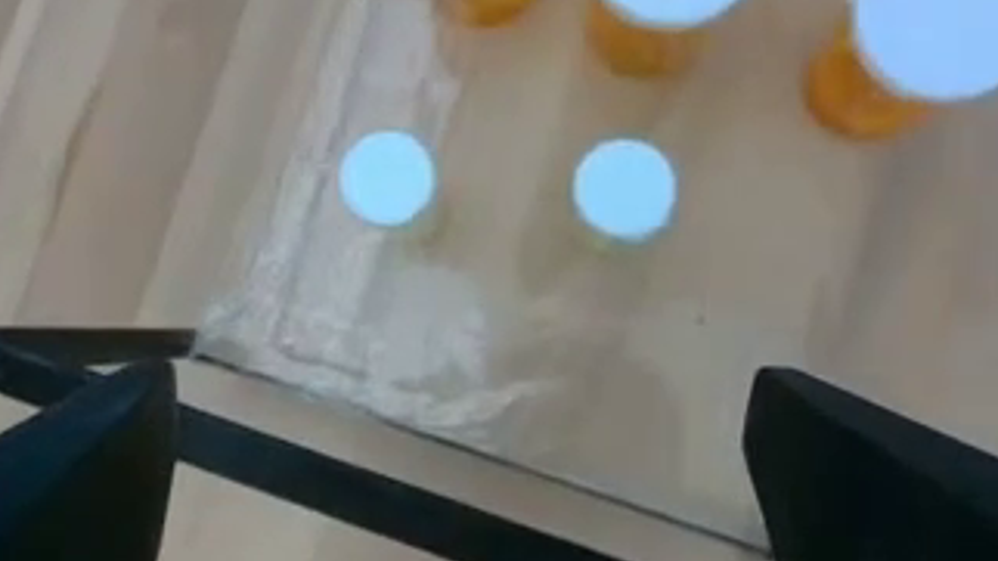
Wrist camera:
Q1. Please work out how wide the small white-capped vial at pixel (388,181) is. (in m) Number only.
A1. 0.027

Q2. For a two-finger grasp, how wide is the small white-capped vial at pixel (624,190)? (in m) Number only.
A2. 0.026

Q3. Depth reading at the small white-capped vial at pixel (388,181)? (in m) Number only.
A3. 0.278

